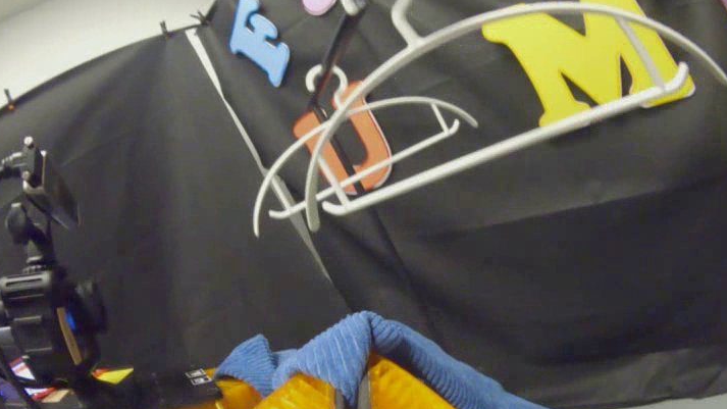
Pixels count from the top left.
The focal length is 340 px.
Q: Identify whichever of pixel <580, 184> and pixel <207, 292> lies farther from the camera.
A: pixel <207, 292>
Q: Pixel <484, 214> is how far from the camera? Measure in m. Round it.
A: 0.61
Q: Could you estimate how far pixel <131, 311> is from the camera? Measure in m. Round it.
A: 0.81
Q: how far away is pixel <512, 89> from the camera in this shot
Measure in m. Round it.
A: 0.50
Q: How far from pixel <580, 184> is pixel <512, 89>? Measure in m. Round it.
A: 0.22
